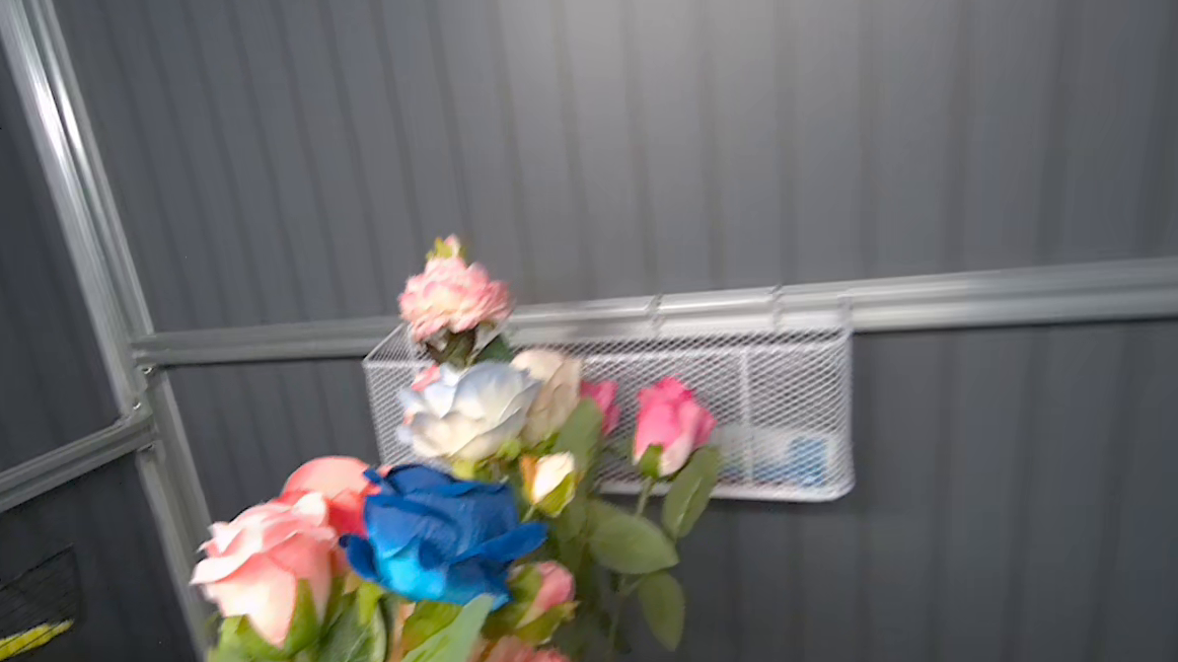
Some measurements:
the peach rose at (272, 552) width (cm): 5
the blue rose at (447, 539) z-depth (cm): 24
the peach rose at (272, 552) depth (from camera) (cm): 28
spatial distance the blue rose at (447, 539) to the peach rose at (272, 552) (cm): 9
